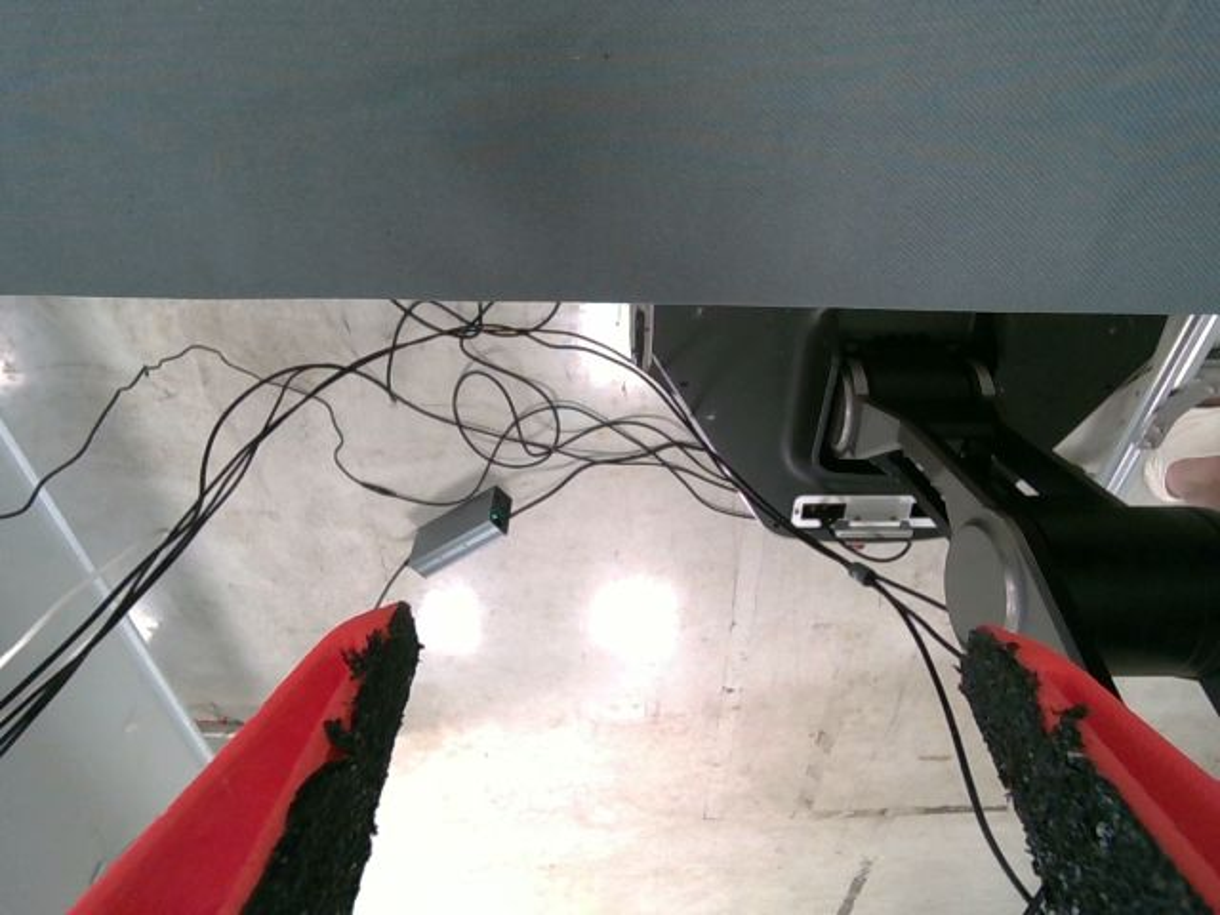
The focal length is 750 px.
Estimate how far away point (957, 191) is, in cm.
19.2
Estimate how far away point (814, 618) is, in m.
1.704
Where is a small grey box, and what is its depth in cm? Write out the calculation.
Pixel: (460, 536)
Edges: (406, 561), (511, 502)
Apparent size = sqrt((511 - 406)^2 + (561 - 502)^2) = 120 px
Actual size: about 23.7 cm
Depth = focal length * actual size / apparent size = 750 * 23.7 / 120 = 148.1 cm
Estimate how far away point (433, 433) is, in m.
1.369
